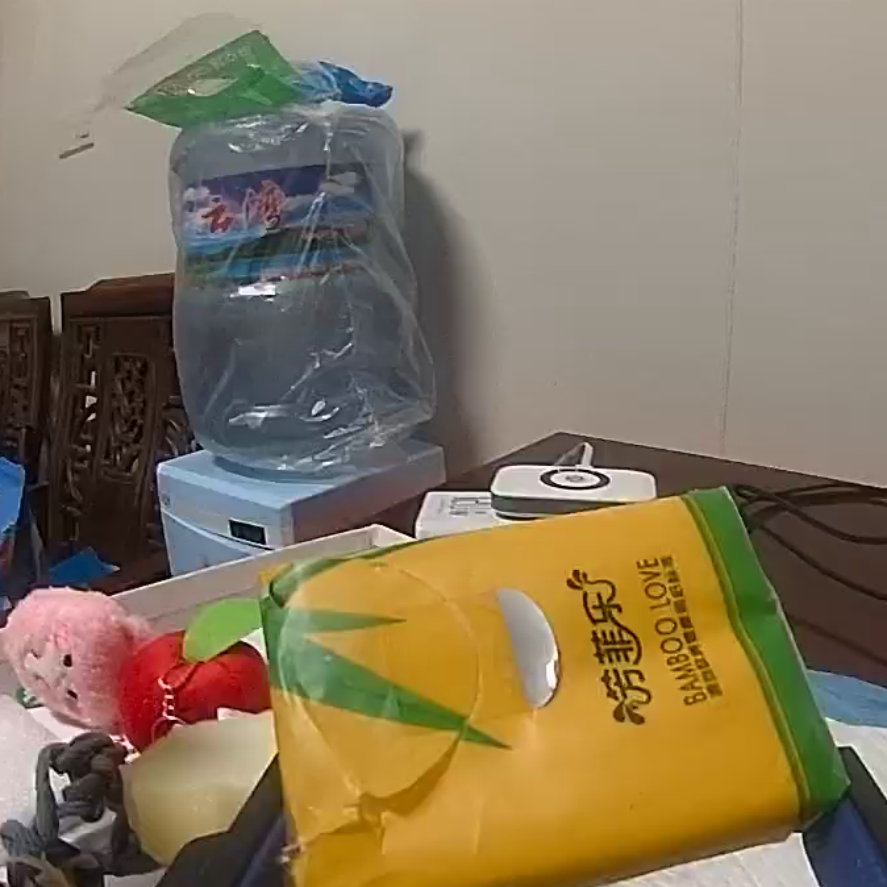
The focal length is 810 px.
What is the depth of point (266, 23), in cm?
92.3
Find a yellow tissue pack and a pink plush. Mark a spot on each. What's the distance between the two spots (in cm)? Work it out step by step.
Yellow tissue pack: pixel (534, 708), depth: about 10.2 cm
Pink plush: pixel (66, 642), depth: about 29.8 cm
Offset across the image: about 21.1 cm
Depth offset = 29.8 - 10.2 = 19.6 cm
Distance = sqrt(offset across the image^2 + depth offset^2) = sqrt(21.1^2 + 19.6^2) = 28.8 cm
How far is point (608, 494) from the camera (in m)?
0.470
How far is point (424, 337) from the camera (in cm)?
85.9
